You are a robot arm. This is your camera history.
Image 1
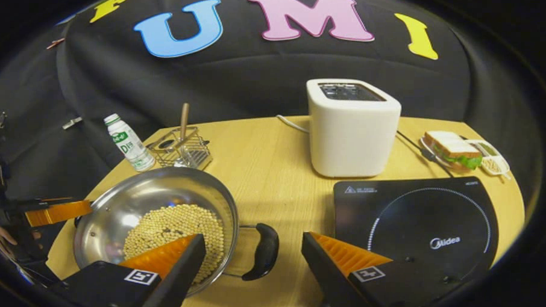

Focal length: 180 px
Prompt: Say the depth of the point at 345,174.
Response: 0.29 m.

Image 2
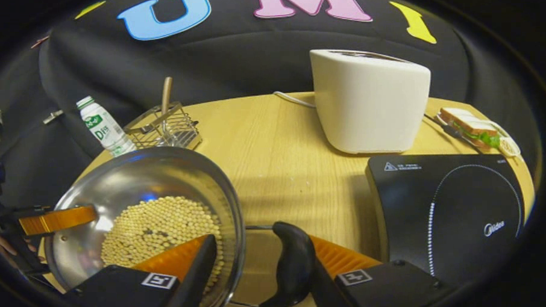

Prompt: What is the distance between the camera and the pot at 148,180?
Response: Around 0.19 m.

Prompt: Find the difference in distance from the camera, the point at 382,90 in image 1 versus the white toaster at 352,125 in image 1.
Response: 0.34 m.

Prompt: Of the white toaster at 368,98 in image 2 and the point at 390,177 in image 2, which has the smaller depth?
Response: It looks like the point at 390,177 in image 2 is nearer.

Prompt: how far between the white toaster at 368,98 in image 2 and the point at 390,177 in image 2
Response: The distance is about 0.10 m.

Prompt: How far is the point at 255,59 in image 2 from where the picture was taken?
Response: 0.60 m.

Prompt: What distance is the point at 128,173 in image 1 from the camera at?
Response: It's about 0.39 m away.

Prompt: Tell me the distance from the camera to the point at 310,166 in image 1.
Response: 0.36 m or so.

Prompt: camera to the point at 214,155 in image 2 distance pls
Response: 0.30 m.

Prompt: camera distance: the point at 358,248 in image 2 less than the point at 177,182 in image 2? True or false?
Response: true

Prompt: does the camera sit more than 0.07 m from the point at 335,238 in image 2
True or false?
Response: true

